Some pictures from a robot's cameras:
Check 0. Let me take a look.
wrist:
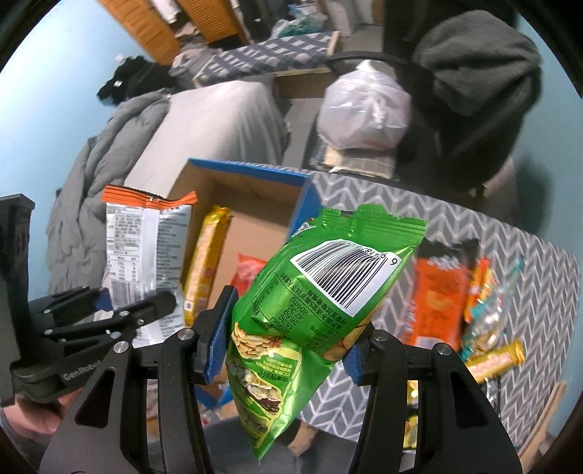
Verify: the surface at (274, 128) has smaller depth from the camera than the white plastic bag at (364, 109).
no
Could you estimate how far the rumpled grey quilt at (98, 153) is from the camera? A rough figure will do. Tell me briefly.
The depth is 896 mm.
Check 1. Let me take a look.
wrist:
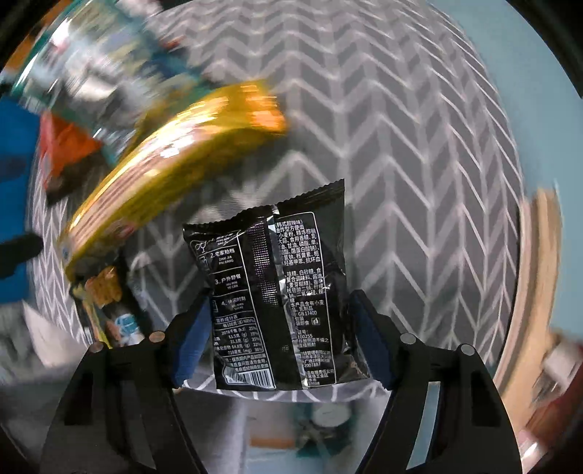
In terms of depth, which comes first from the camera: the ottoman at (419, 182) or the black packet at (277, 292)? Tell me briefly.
The black packet is in front.
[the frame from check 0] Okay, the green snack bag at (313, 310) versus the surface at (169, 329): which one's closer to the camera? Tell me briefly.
The green snack bag at (313, 310) is the nearer one.
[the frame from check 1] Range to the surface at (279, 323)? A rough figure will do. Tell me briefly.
The depth is 101 mm.
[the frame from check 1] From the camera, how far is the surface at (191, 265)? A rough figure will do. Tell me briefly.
Depth: 138 mm.
